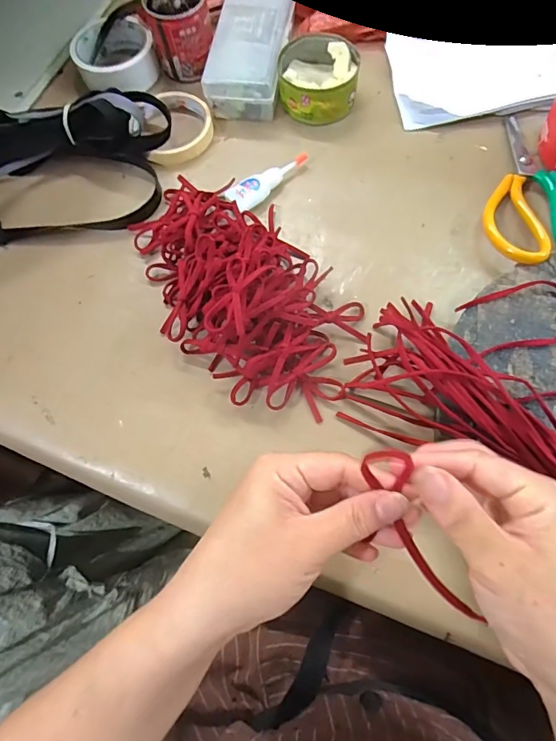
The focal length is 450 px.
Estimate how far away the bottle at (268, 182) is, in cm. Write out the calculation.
Opposite edges: (225, 199), (307, 154)
Physical size ≈ 9.4 cm
Size in pixels = √((307 − 225)² + (199 − 154)²) = 94 px
Depth = focal length × physical size ÷ size in pixels = 450 × 9.4 ÷ 94 = 45.0 cm
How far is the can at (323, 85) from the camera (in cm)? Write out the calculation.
Opposite edges: (318, 34), (318, 126)
Physical size ≈ 9.8 cm
Size in pixels = 126 − 34 = 92 px
Depth = focal length × physical size ÷ size in pixels = 450 × 9.8 ÷ 92 = 47.9 cm
